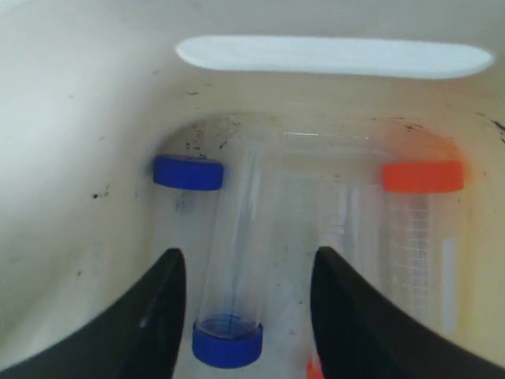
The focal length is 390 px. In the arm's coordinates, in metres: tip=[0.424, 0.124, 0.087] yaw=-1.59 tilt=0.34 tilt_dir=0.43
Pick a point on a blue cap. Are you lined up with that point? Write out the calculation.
Blue cap: at (183, 173)
Spot straight below the gripper: (269, 232)
Gap right in the picture ≈ -0.041 m
Gap up in the picture ≈ 0.027 m
Picture right, in the arm's axes = (cos(yaw), sin(yaw)) = (cos(-1.59), sin(-1.59)) = (-0.019, -1.000)
Picture up, in the arm's axes = (-sin(yaw), cos(yaw)) = (1.000, -0.019)
Move = gap right × picture right + gap up × picture up = -0.041 × (-0.019, -1.000) + 0.027 × (1.000, -0.019) = (0.028, 0.040) m
Target = tip + move = (0.424, 0.124) + (0.028, 0.040) = (0.452, 0.164) m
Distance to move = √(0.028² + 0.040²) = 0.049 m
Lined up (within 0.02 m)? 0.049 ≥ 0.02, so no
